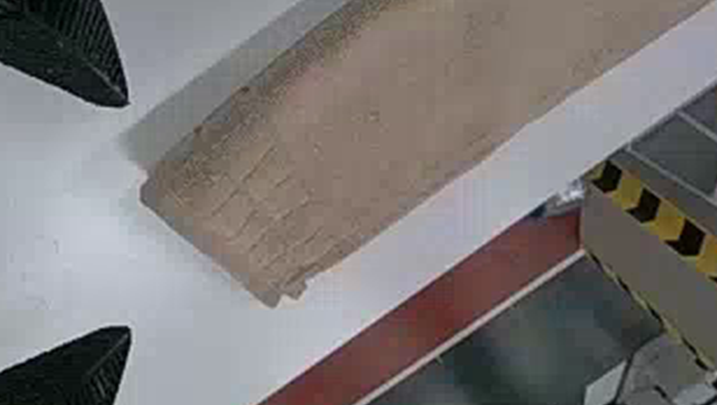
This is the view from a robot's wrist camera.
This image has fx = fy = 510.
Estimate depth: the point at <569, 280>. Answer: 125.0 inches.
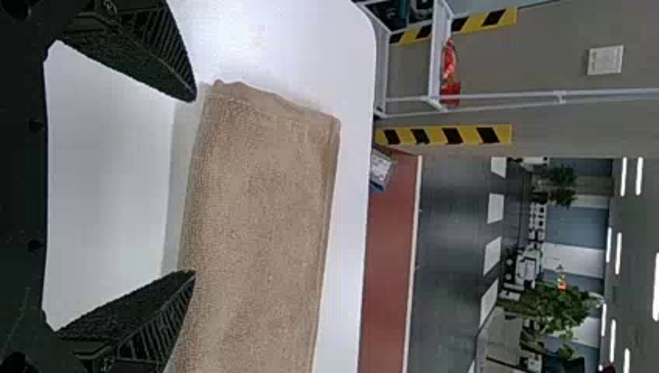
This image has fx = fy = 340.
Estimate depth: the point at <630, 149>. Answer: 70.4 inches.
